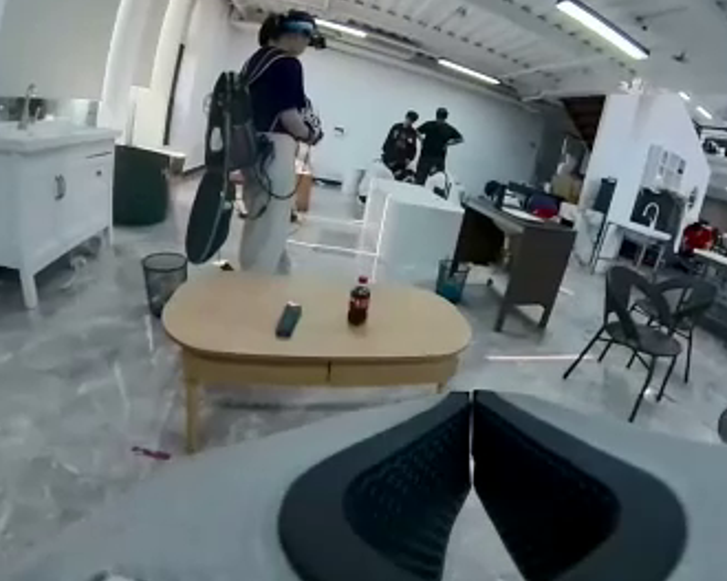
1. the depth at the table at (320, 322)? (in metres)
1.10 metres
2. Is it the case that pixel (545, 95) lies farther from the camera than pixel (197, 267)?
yep
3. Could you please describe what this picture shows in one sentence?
A gripper's dark jaws are in the foreground of a bright, white-walled room with a light wooden table holding a bottle of dark drink and a dark, narrow object, while several people stand among desks, chairs and sinks beyond it.
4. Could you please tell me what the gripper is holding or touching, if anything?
Nothing, as far as can be seen.
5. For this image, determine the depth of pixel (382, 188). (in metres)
3.38 metres
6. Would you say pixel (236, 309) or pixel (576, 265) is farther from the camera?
pixel (576, 265)
